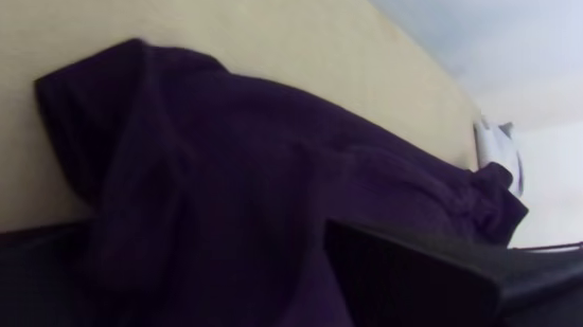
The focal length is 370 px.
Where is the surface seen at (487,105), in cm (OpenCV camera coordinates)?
(73.0, -19.4, 119.9)

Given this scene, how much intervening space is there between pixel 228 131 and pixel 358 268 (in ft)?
0.203

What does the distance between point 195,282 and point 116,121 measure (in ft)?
0.178

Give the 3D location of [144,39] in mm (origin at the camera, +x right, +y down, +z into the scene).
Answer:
(-54, -47, 124)

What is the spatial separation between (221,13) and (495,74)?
96.5 cm

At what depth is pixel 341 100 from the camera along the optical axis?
9.16 inches

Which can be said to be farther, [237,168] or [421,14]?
[421,14]

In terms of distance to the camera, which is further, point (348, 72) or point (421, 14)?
point (421, 14)

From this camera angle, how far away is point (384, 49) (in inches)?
11.93

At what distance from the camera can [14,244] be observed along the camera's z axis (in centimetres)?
5.4

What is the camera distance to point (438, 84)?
43.6cm

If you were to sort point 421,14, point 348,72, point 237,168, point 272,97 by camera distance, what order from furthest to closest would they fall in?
1. point 421,14
2. point 348,72
3. point 272,97
4. point 237,168

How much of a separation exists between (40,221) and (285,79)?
0.137 m

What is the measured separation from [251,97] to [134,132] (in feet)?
0.168

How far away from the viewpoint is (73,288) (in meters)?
0.075

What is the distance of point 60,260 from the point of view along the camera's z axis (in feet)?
0.229

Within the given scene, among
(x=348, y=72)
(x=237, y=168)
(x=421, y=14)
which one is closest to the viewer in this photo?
(x=237, y=168)

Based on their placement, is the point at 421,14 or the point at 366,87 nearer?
the point at 366,87

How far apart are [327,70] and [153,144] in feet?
0.490

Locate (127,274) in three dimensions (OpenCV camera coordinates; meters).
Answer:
(-0.044, 0.032, 0.092)

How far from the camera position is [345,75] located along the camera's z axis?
239 millimetres

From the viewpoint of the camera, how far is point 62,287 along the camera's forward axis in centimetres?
6.9

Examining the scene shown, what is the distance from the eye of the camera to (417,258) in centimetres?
6.9
